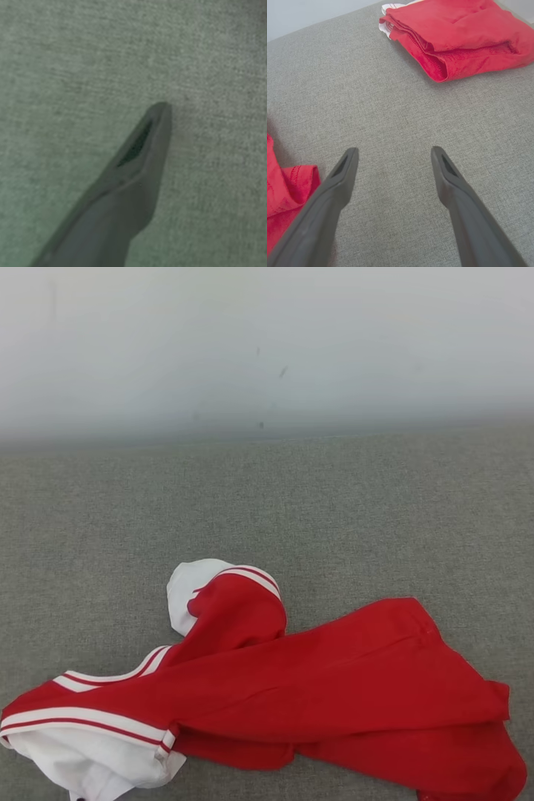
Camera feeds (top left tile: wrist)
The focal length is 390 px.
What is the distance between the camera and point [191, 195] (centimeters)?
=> 10.4 cm
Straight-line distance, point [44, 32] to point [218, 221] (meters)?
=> 0.070 m
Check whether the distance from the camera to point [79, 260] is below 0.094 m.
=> yes
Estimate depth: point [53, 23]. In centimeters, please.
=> 11.2 cm
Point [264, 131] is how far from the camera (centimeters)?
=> 10.3 cm
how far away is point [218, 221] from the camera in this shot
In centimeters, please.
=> 10.3 cm
